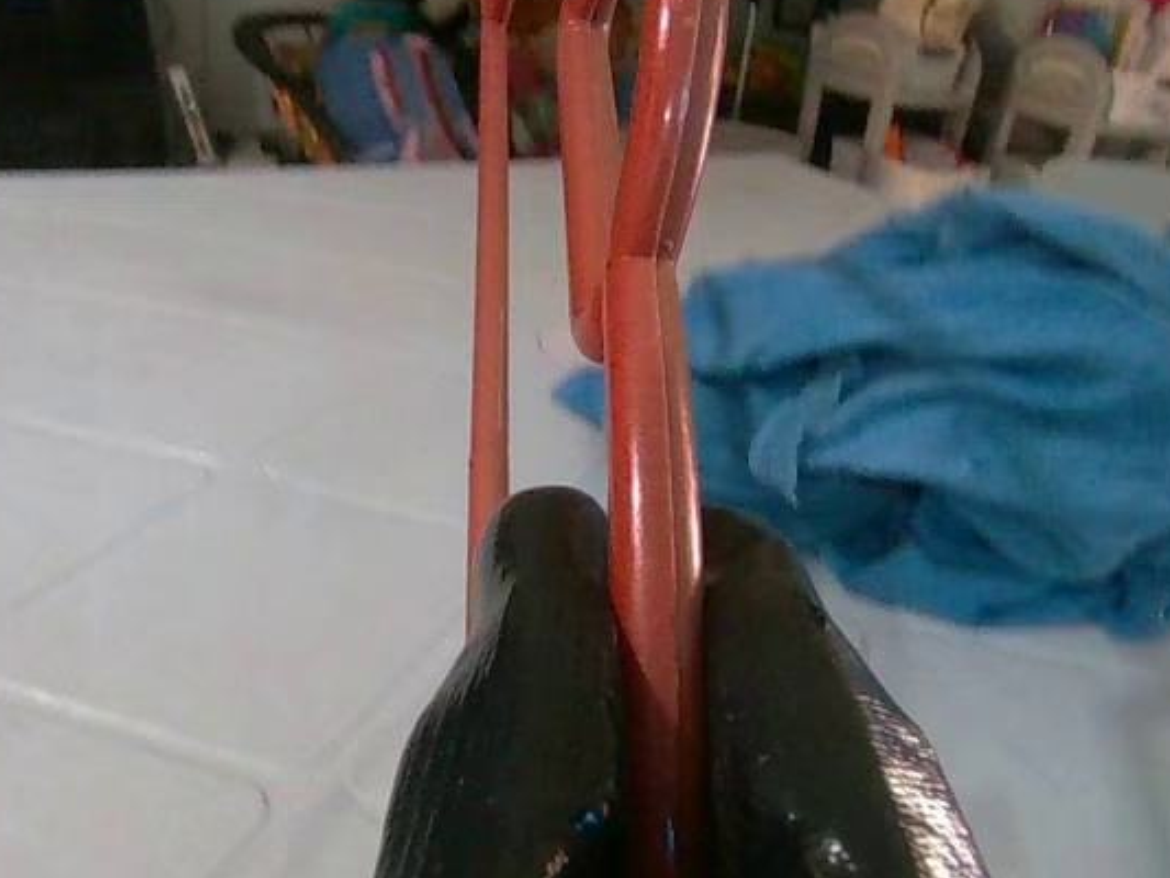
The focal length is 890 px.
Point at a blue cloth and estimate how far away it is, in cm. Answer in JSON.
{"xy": [995, 407], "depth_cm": 24.3}
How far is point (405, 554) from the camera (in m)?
0.280
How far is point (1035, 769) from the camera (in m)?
0.222
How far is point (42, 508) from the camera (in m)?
0.289
